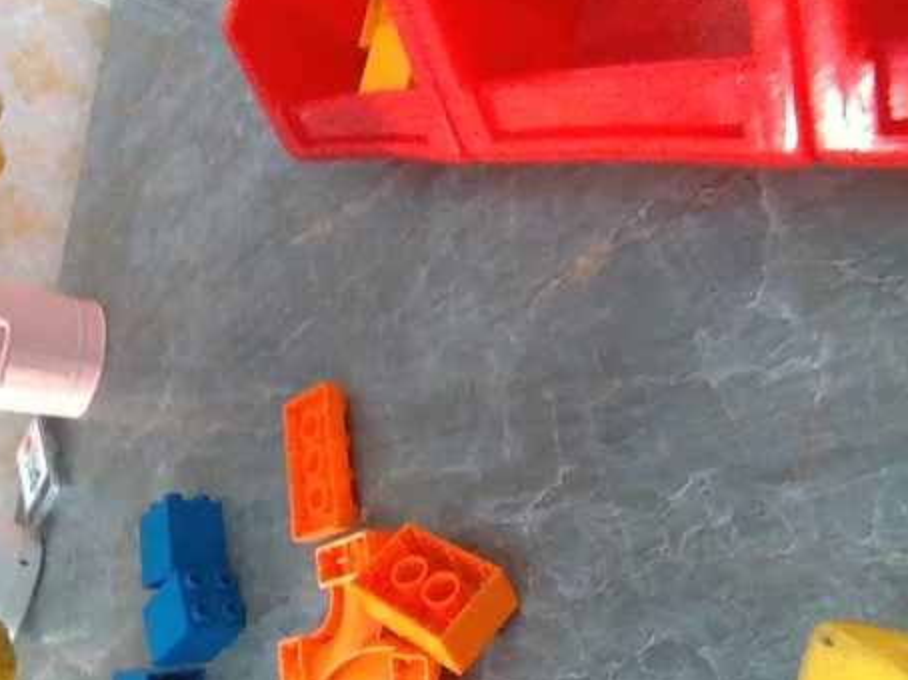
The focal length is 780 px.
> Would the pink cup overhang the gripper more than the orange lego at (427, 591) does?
yes
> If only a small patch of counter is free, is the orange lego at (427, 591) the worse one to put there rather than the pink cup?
no
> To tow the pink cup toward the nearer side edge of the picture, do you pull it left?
yes
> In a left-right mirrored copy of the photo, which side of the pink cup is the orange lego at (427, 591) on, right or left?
left
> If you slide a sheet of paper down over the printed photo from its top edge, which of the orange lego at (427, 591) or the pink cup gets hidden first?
the pink cup
